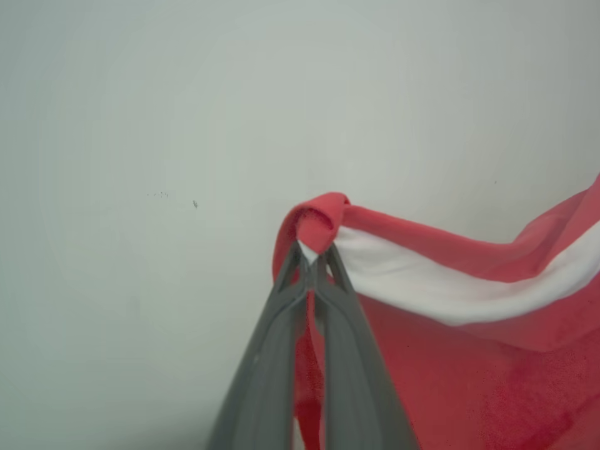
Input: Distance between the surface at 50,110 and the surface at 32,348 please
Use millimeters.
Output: 267 mm
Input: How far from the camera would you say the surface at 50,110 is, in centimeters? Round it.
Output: 32 cm
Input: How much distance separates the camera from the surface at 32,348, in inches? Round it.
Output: 13 in
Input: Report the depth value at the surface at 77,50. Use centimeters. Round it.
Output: 34 cm
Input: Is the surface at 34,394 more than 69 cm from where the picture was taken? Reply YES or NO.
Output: NO
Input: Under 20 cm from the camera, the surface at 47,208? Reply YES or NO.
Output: NO
